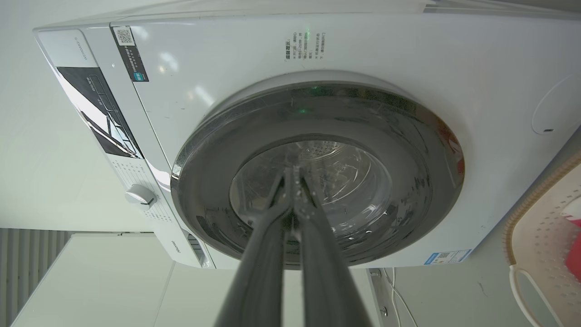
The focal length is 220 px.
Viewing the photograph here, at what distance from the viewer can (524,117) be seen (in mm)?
328

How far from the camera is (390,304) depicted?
1188 millimetres

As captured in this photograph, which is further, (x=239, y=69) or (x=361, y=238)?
(x=361, y=238)

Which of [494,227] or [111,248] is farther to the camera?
[111,248]

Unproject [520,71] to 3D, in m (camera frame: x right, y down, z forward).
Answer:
(0.312, -0.120, 0.283)

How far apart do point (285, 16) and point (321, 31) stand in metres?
0.043

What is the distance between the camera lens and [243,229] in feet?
1.556

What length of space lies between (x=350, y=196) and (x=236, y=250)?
28.0cm

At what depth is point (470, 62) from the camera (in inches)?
10.84

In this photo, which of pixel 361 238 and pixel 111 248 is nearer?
pixel 361 238

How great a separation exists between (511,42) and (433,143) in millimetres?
152

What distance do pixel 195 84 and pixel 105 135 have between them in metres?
0.188

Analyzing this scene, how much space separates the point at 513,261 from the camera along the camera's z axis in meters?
0.352

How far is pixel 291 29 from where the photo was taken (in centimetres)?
25.1

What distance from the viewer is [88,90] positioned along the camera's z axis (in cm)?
30.0

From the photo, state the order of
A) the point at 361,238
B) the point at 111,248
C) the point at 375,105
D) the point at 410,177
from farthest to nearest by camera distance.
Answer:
the point at 111,248, the point at 361,238, the point at 410,177, the point at 375,105

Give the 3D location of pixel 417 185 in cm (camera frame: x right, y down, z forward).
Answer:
(21.3, 4.2, 36.4)

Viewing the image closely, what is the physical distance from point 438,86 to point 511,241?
306 millimetres

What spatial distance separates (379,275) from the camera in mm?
1333

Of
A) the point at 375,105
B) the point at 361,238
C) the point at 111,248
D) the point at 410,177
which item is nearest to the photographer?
the point at 375,105

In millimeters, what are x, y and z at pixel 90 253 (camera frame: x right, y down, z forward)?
(-1170, 548, 1268)

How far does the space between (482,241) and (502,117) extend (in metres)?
0.445

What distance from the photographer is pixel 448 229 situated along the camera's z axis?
0.515 meters
